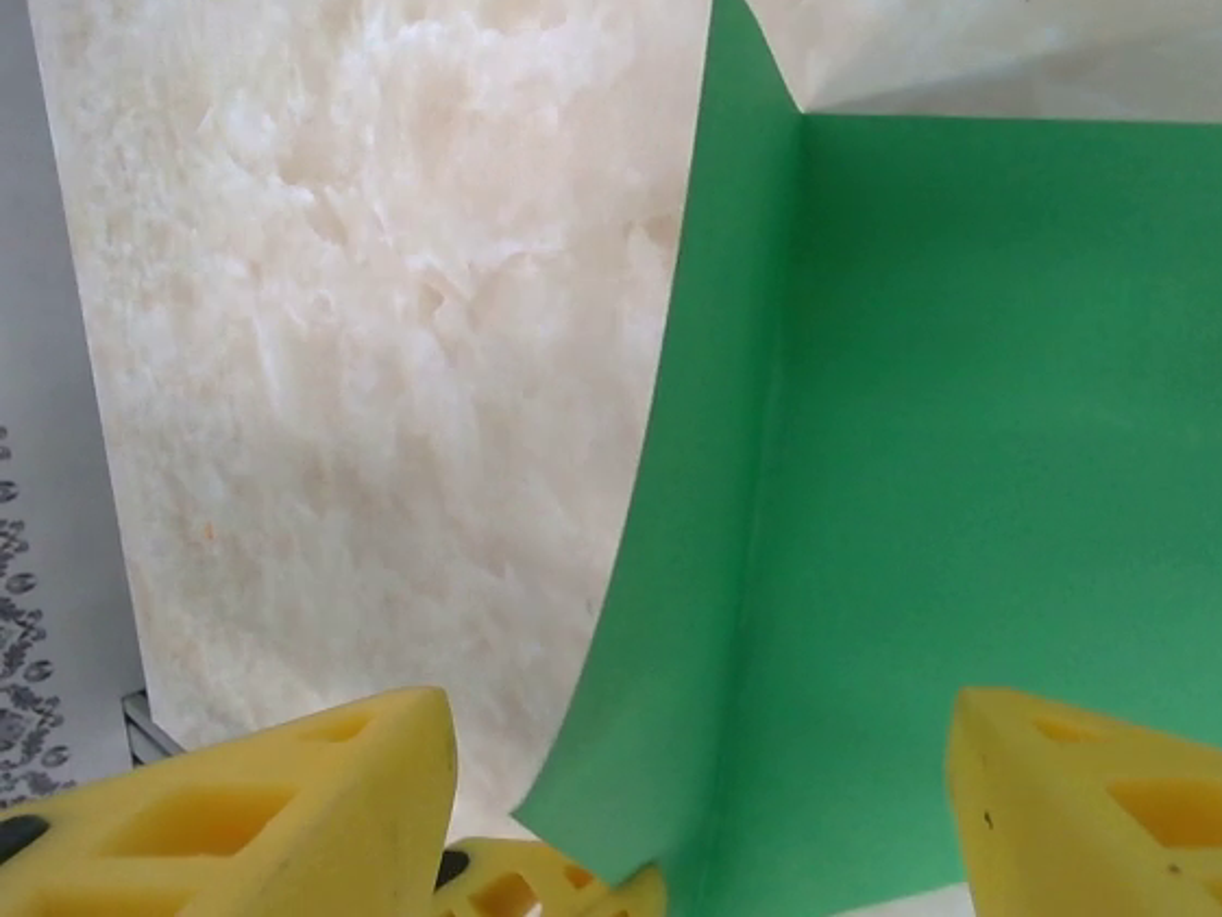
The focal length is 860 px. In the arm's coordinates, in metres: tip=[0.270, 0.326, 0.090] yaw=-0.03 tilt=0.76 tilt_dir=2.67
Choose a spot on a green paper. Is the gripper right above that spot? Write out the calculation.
Green paper: at (1005, 395)
Where the gripper would land: (991, 547)
Offset right in the picture ≈ 0.001 m
Offset up in the picture ≈ 0.027 m
Picture right, in the arm's axes = (cos(yaw), sin(yaw)) = (cos(-0.03), sin(-0.03)) = (1.000, -0.030)
Picture up, in the arm's axes = (-sin(yaw), cos(yaw)) = (0.030, 1.000)
Move = offset right * picture right + offset up * picture up = 0.001 * (1.000, -0.030) + 0.027 * (0.030, 1.000) = (0.002, 0.027) m
Target = tip + move = (0.270, 0.326) + (0.002, 0.027) = (0.272, 0.353) m
Length of the move = sqrt(0.002^2 + 0.027^2) = 0.027 m
Lined up (within 0.02 m)? 0.027 >= 0.02, so no
